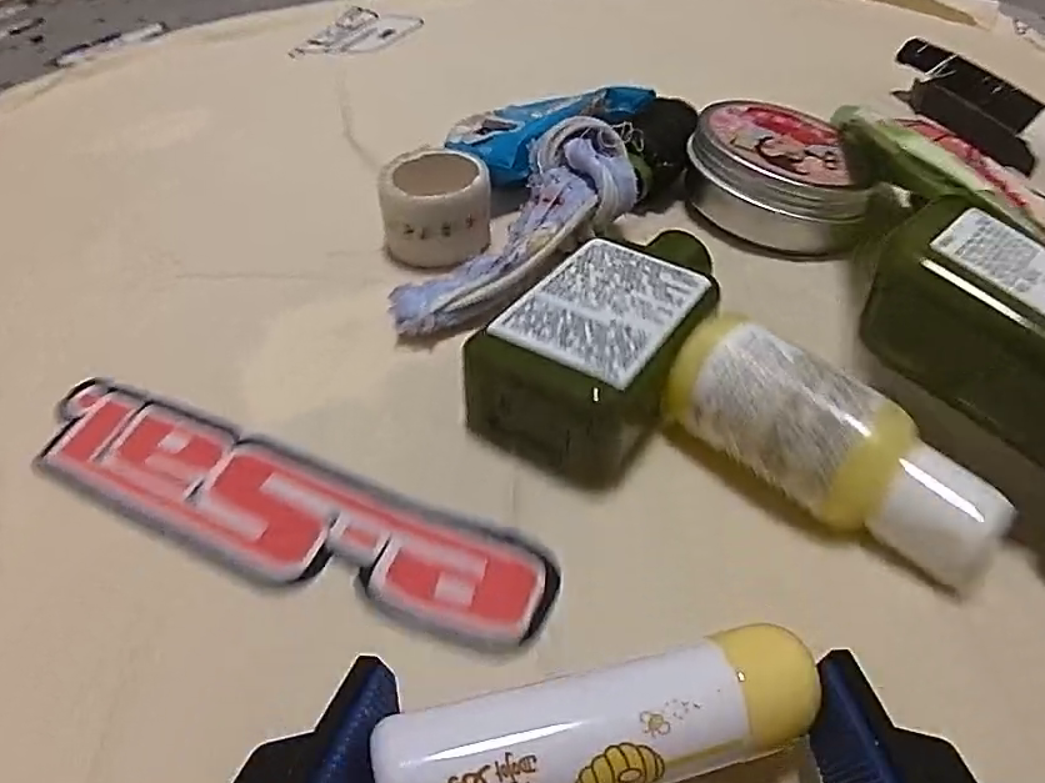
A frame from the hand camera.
- In the wrist camera image, does the dark green bottle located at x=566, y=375 need to be moved right or left to be at the round tin located at x=775, y=184?
- Right.
- Is the dark green bottle too wide for a parallel gripper with a 2.5 cm stroke? Reply YES or NO.
- YES.
- Relative to the dark green bottle, is the round tin located at x=775, y=184 up or down in the image?
- Up.
